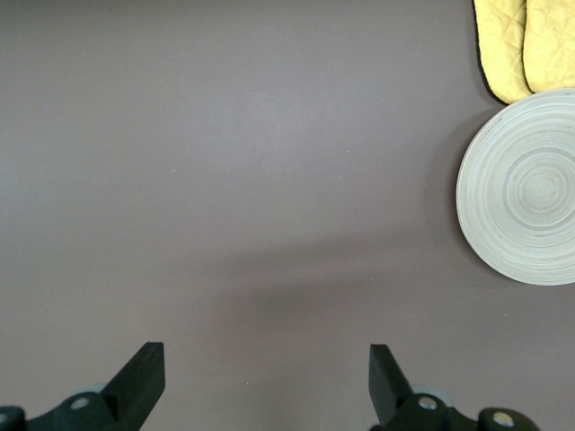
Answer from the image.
Which is at less depth: pixel <492, 417> or pixel <367, 67>?
Answer: pixel <492, 417>
Range to pixel <55, 347> in mm? A rough figure will do. Digits only.
Answer: 606
Say the depth of pixel <169, 401>. Report lengths in mm. A rough figure will do. Digits only.
Answer: 619
If you measured straight from pixel <55, 347> to pixel <492, 417> with a ruler, what would you get in mm? A rough figure will do. Digits only.
Answer: 714
Is distance camera to pixel <394, 200> smaller than 400 mm? (yes/no)
Answer: No
